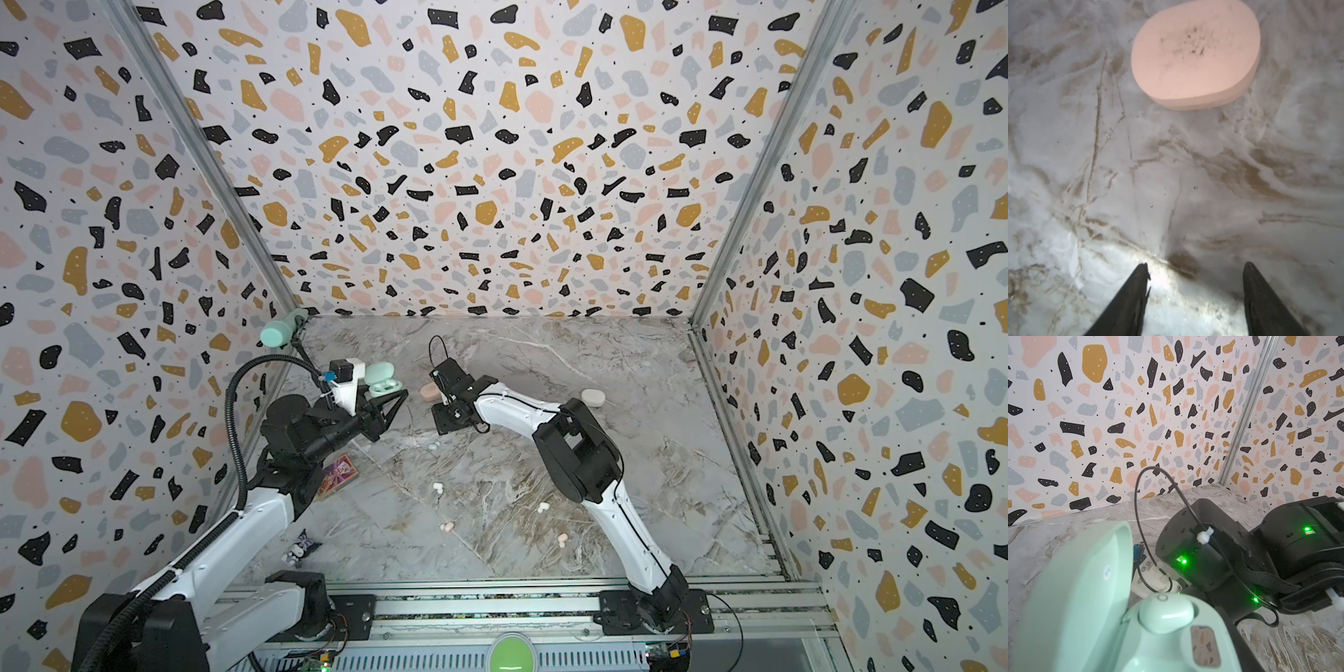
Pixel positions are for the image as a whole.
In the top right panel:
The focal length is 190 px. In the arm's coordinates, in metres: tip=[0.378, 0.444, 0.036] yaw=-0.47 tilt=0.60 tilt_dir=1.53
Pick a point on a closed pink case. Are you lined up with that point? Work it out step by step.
Closed pink case: at (1195, 55)
Going straight down, the gripper lands at: (1199, 264)
Gap right in the picture ≈ 0.007 m (as if seen from straight overhead; perspective puts the point's pixel left of the landing spot)
Gap up in the picture ≈ 0.094 m
Picture right, in the arm's axes = (cos(yaw), sin(yaw)) = (cos(-0.47), sin(-0.47)) = (0.892, -0.453)
Picture up, in the arm's axes = (-sin(yaw), cos(yaw)) = (0.453, 0.892)
Move = gap right * picture right + gap up * picture up = 0.007 * (0.892, -0.453) + 0.094 * (0.453, 0.892) = (0.049, 0.081) m
New position = tip + move = (0.378, 0.444) + (0.049, 0.081) = (0.427, 0.525) m
Distance to move = sqrt(0.049^2 + 0.081^2) = 0.095 m
Lined up (within 0.02 m)? 0.095 >= 0.02, so no
